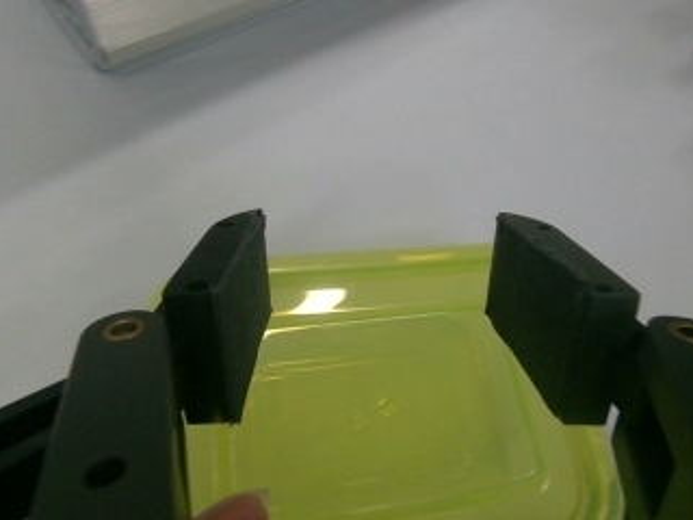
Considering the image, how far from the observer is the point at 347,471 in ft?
0.614

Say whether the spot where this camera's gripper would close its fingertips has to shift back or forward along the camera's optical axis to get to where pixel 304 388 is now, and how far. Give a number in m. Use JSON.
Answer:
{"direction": "forward", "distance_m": 0.090}

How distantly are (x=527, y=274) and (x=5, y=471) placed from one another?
9.3 centimetres

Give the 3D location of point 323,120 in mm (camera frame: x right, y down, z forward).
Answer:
(-13, -77, 261)

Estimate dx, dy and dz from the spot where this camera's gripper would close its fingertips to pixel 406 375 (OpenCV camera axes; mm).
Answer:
(21, 56, 99)

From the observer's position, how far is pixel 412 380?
207mm

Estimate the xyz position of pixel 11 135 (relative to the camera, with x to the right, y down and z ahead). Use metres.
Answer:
(-0.160, -0.060, 0.225)

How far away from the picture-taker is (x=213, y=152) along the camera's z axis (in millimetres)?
239

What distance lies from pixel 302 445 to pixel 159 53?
21.8cm

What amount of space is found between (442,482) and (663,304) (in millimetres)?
158

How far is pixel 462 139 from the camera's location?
0.272 m

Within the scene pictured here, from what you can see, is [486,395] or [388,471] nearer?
[388,471]

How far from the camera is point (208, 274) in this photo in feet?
0.272

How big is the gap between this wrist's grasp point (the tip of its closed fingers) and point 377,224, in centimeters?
13.2

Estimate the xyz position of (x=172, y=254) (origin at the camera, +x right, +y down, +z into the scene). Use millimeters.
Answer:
(-79, -2, 213)

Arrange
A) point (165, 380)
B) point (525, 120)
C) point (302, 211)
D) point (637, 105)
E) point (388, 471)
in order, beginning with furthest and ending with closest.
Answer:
point (637, 105)
point (525, 120)
point (302, 211)
point (388, 471)
point (165, 380)

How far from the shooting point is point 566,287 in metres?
0.083

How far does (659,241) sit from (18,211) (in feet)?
1.088

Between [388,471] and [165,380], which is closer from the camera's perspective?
[165,380]

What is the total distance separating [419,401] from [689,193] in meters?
0.224

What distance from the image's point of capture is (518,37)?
31.9 centimetres

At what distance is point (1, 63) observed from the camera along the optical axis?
0.240m

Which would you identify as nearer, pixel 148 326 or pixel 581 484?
pixel 148 326

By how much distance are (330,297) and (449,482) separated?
9.2 cm

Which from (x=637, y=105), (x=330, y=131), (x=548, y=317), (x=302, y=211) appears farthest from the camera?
(x=637, y=105)

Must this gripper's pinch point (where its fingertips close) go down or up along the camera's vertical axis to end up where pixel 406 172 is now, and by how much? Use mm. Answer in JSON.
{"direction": "up", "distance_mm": 43}

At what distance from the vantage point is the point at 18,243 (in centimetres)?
20.4
